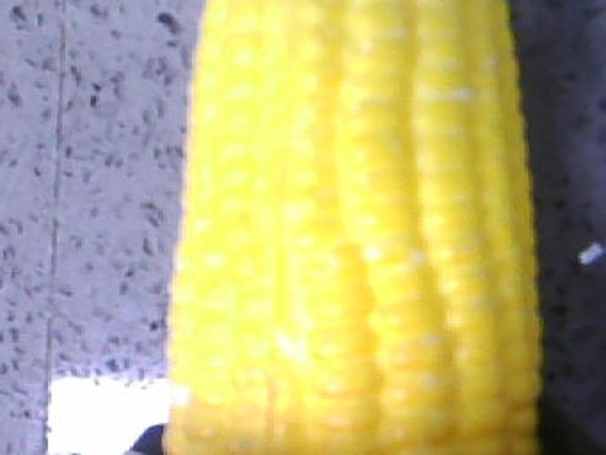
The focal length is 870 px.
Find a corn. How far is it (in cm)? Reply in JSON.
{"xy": [356, 327], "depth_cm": 9.2}
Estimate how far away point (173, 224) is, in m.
0.147
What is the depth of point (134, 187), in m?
0.149
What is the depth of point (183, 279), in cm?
10.4
